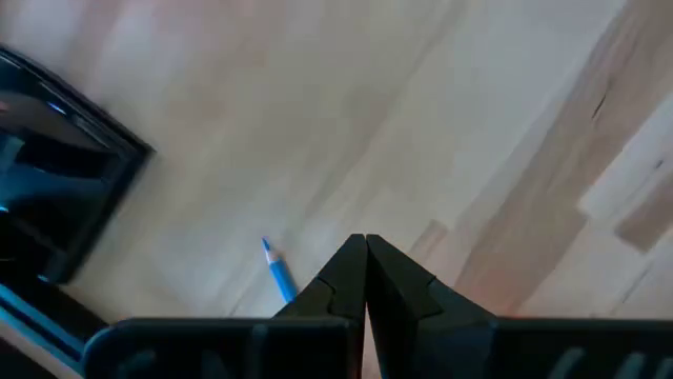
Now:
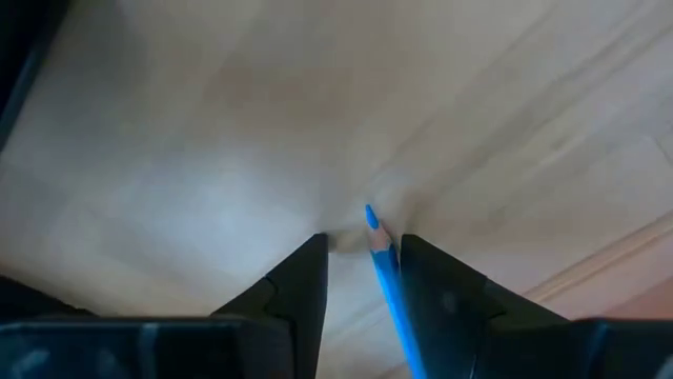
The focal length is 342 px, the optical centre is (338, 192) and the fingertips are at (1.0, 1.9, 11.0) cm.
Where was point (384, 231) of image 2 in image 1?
[274, 251]
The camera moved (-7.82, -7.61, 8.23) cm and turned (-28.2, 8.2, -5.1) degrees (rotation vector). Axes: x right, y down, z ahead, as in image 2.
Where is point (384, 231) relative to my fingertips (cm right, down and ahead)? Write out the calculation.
In image 1: (274, 251)
Lens distortion: small
Without the rotation = (274, 251) rotated by (28.2, -8.2, 5.1) degrees = (219, 68)
Disparity in x = 219 − 384 = -165 px
Pixels from centre = 219 − 338 = -119 px
Depth = (focal length × move right − pixels from centre × move ahead) ÷ disparity = (342 × (-7.82) − (-119) × 8.23) ÷ (-165) = (-2674.44 − (-979.37)) ÷ (-165) = -1695.07 ÷ (-165) = 10.3 cm
Right of the camera = (x − centre x) × depth ÷ focal length = (384 − 338) × 10.3 ÷ 342 = 1.4 cm
Down from the camera = (y − centre y) × depth ÷ focal length = (231 − 192) × 10.3 ÷ 342 = 1.2 cm
From the fingertips = (right, down, depth) − fingertips = (1.4, 1.2, 10.3) − (1.0, 1.9, 11.0) = (0.4, -0.7, -0.7) cm
If I closed now, would that point be between the fingertips? yes
